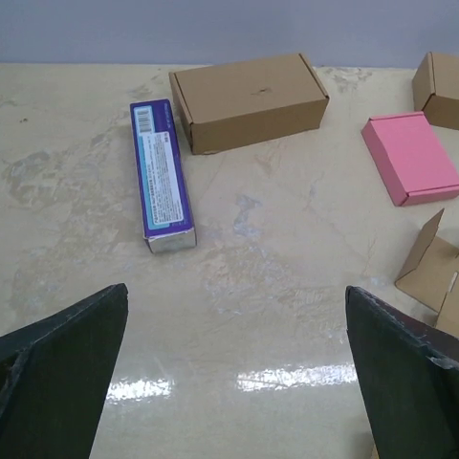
Quick check: width of the paper box at (416, 169)? (Unit: centimetres) Return JSON.
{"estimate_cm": 9.0}

